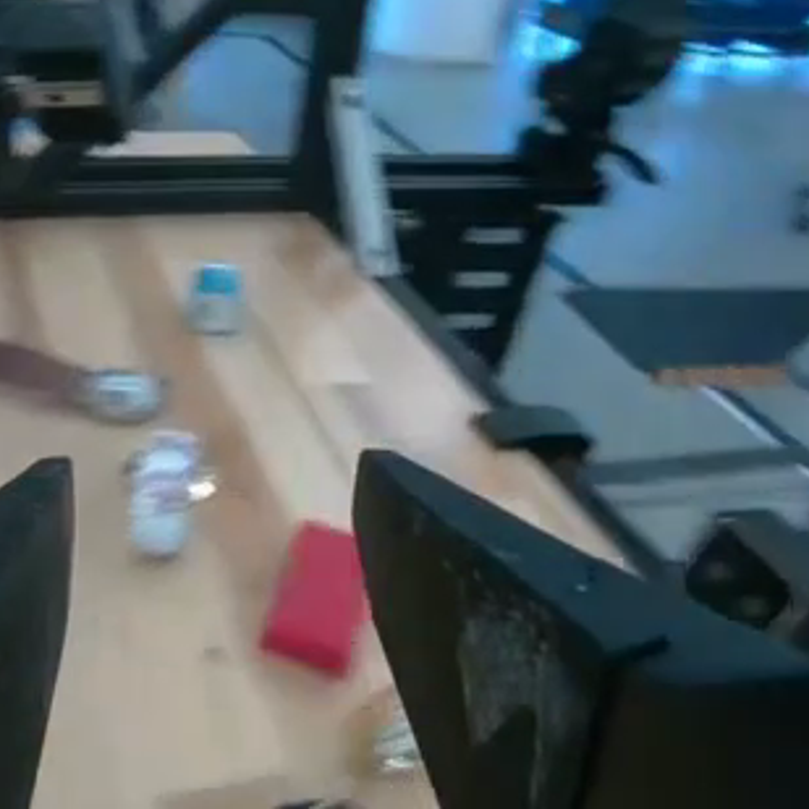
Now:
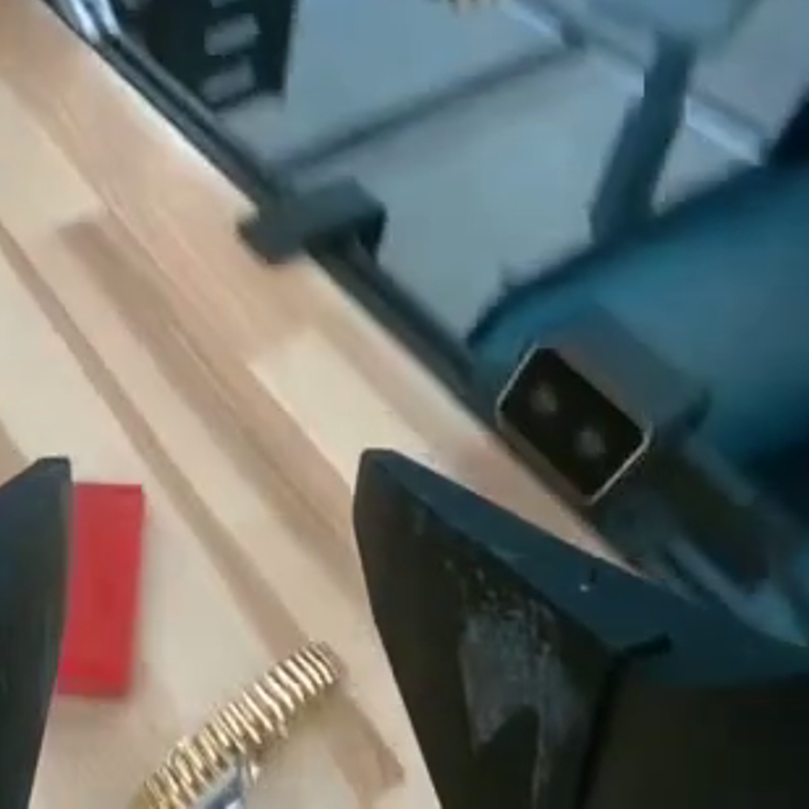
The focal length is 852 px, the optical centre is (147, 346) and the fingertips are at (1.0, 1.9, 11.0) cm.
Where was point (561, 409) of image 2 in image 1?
[731, 578]
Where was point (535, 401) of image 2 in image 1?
[711, 570]
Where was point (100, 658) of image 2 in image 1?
[333, 637]
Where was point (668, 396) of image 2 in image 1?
out of view
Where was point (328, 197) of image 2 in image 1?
[542, 413]
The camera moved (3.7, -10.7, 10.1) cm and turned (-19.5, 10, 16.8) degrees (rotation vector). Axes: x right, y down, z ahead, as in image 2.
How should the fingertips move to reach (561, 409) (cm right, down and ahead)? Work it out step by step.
Same point in image 1: (731, 578)
Lens distortion: small
Without the rotation = (731, 578) rotated by (19.5, -10, -16.8) degrees = (531, 138)
Shift in y = 138 - 409 = -271 px
Pixels from centre = 138 - 346 = -208 px
Depth = (focal length · move down - pixels from centre · move ahead) / shift = (852 · (-10.7) - (-208) · 10.1) / (-271) = (-9116.4 - (-2100.8)) / (-271) = -7015.6 / (-271) = 25.9 cm
Right of the camera = (x - centre x) · depth / focal length = (561 - 147) · 25.9 / 852 = 12.6 cm
Down from the camera = (y - centre y) · depth / focal length = (409 - 346) · 25.9 / 852 = 1.9 cm
Offset = (right, down, depth) - fingertips = (12.6, 1.9, 25.9) - (1.0, 1.9, 11.0) = (11.6, 0.0, 14.9) cm
Between the fingers? no
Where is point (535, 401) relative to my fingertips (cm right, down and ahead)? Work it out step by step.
Same point in image 1: (711, 570)
Lens distortion: small
Without the rotation = (711, 570) rotated by (19.5, -10, -16.8) degrees = (514, 136)
Shift in y = 136 - 401 = -265 px
Pixels from centre = 136 - 346 = -210 px
Depth = (focal length · move down - pixels from centre · move ahead) / shift = (852 · (-10.7) - (-210) · 10.1) / (-265) = (-9116.4 - (-2121)) / (-265) = -6995.4 / (-265) = 26.4 cm
Right of the camera = (x - centre x) · depth / focal length = (535 - 147) · 26.4 / 852 = 12.0 cm
Down from the camera = (y - centre y) · depth / focal length = (401 - 346) · 26.4 / 852 = 1.7 cm
Offset = (right, down, depth) - fingertips = (12.0, 1.7, 26.4) - (1.0, 1.9, 11.0) = (11.0, -0.2, 15.4) cm
Between the fingers? no
